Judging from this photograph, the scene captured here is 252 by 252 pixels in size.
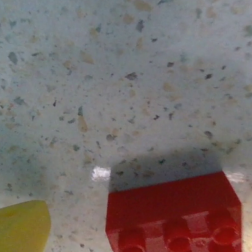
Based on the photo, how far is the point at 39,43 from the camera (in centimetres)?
7.7

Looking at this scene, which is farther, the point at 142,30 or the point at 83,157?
the point at 83,157

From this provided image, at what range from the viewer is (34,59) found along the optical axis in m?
0.079

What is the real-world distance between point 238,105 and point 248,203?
4.9 cm

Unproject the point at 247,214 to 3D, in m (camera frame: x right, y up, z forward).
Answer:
(0.055, -0.040, 0.109)

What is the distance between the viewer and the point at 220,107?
0.086m

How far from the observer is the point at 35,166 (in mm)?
97

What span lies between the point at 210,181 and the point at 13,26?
8.4 cm

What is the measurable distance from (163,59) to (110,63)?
0.016 metres

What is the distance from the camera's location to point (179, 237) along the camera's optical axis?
88 mm

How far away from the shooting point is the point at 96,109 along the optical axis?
86 mm

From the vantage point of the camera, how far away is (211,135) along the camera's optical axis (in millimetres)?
91

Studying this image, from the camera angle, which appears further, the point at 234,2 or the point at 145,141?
the point at 145,141

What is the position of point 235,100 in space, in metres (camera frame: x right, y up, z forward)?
(0.038, 0.009, 0.084)

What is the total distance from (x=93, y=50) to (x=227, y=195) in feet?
0.222

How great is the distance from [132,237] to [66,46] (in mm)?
66

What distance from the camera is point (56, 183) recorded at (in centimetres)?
10.1

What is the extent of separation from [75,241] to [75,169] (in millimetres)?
40

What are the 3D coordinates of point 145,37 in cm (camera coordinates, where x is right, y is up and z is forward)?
(0.6, 2.7, 7.5)

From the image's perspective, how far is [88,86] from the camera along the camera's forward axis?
0.083 metres
